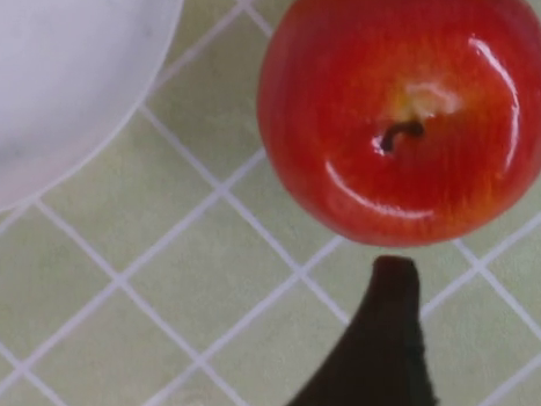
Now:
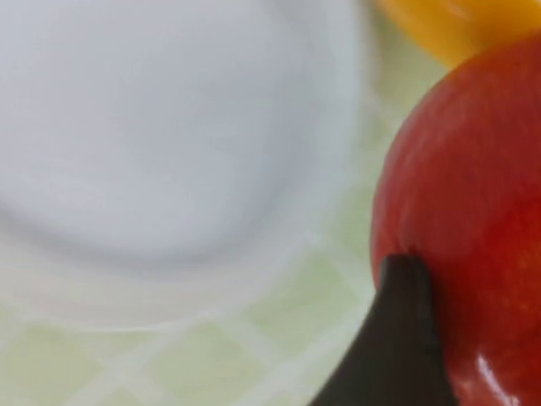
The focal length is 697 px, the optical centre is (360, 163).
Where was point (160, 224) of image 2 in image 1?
out of view
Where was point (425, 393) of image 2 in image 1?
on the gripper
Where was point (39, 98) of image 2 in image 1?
out of view
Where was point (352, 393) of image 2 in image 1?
on the gripper
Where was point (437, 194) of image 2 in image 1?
moved
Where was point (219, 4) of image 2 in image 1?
out of view
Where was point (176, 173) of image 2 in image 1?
out of view
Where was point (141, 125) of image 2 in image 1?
out of view
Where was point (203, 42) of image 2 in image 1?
out of view
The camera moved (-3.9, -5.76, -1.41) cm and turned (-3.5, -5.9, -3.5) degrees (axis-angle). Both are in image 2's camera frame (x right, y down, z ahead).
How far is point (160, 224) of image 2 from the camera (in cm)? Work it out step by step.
In image 1: out of view, so can't triangulate
Estimated depth ≈ 26.7 cm
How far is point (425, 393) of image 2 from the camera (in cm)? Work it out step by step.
In image 1: it moves with the camera, so can't triangulate
Estimated depth ≈ 7.1 cm
